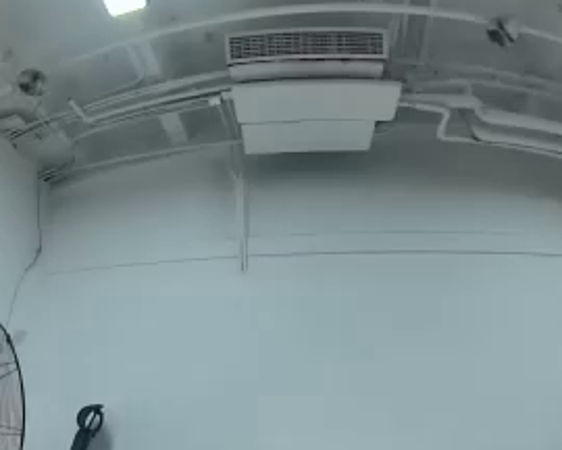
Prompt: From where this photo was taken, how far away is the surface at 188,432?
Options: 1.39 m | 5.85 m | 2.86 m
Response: 1.39 m

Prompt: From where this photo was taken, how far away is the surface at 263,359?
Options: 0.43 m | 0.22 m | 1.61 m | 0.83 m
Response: 1.61 m

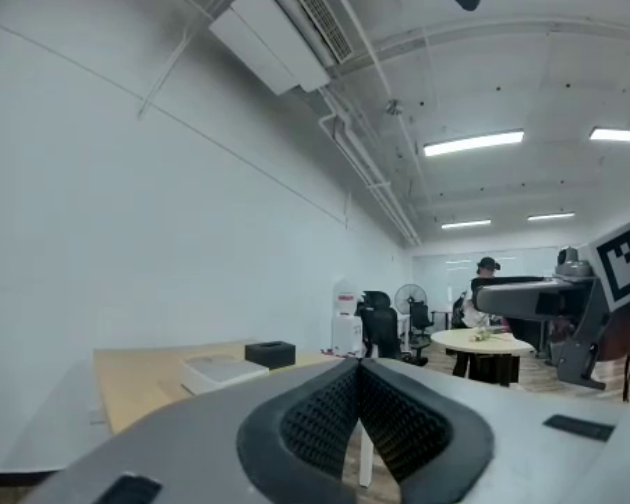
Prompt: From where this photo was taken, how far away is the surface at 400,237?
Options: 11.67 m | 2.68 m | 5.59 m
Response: 5.59 m

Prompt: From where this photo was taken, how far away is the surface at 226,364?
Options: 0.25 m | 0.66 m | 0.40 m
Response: 0.66 m

